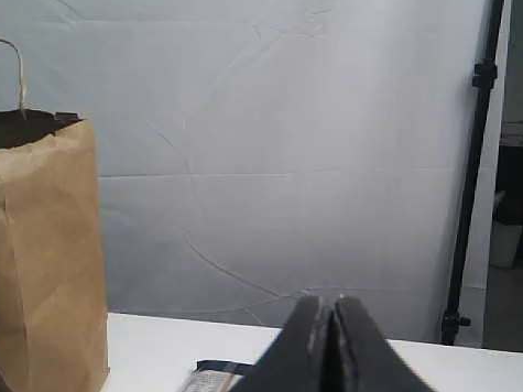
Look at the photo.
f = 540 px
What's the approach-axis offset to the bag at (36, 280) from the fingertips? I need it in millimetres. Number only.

270

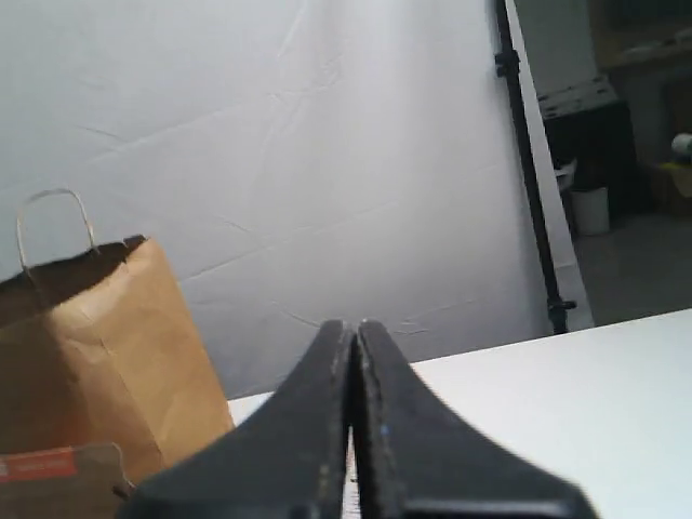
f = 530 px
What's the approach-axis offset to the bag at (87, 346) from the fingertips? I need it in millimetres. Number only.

239

